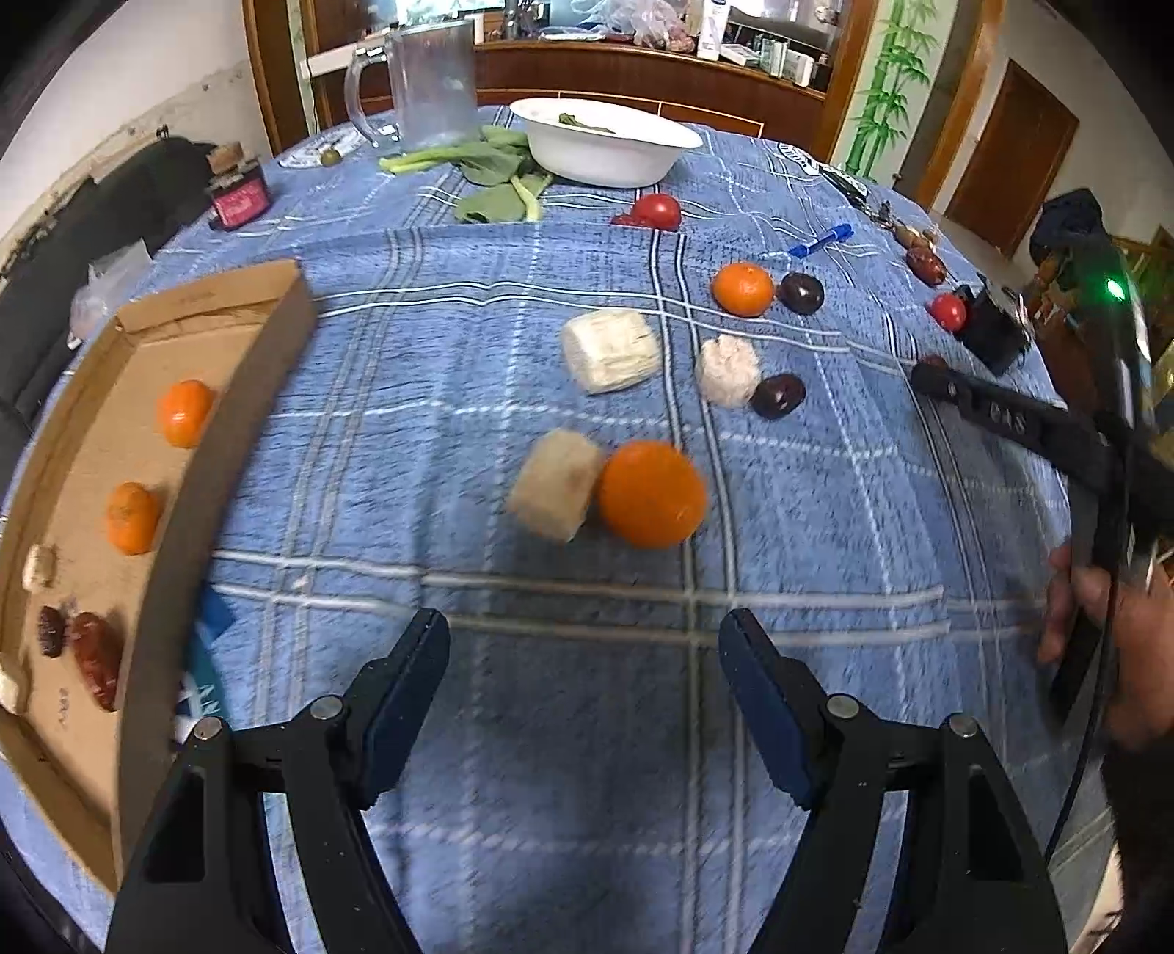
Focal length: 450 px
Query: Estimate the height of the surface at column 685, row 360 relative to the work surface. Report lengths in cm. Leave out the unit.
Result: 0.0
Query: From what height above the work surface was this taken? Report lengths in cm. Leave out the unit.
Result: 14.4
